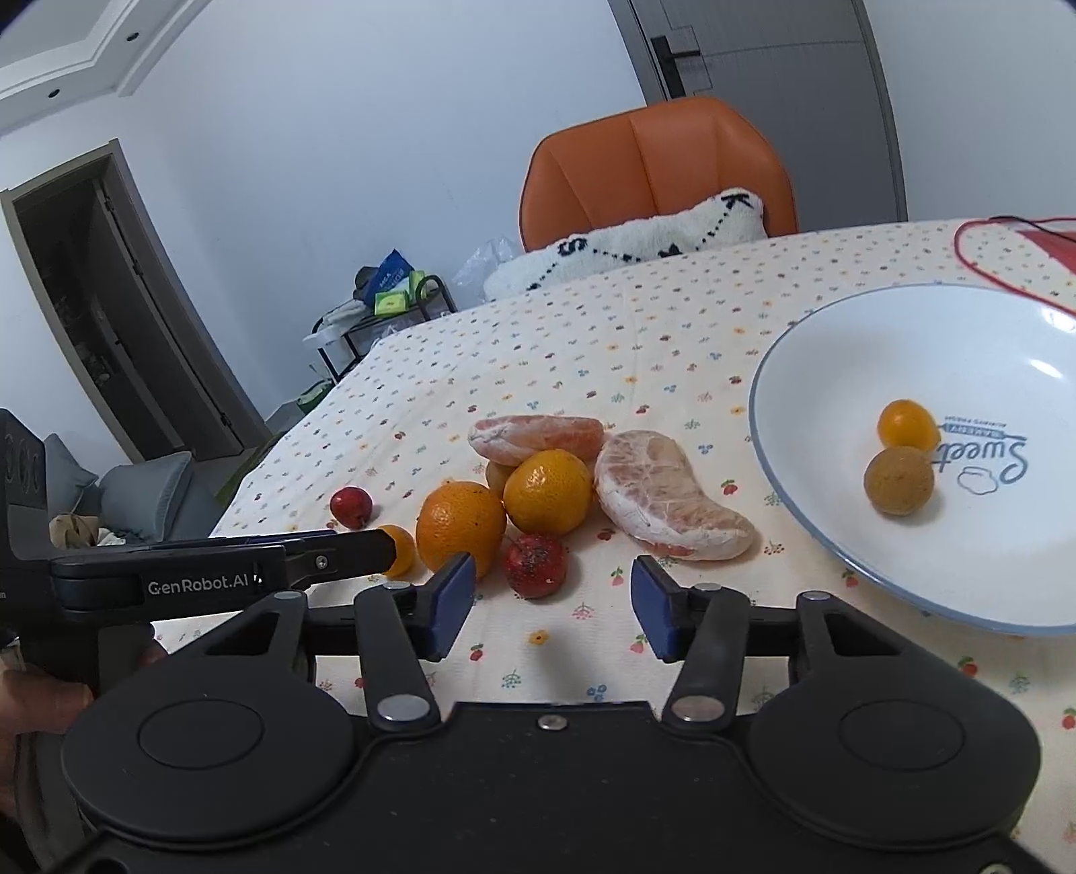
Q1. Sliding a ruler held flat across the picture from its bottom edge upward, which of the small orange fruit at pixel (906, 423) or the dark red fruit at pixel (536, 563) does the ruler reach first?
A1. The dark red fruit

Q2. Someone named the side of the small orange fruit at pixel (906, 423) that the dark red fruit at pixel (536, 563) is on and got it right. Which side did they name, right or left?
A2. Left

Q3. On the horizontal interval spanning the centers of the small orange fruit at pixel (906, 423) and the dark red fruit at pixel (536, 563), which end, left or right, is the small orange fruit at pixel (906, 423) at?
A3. Right

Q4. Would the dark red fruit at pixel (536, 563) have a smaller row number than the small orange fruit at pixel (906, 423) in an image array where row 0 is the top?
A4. No

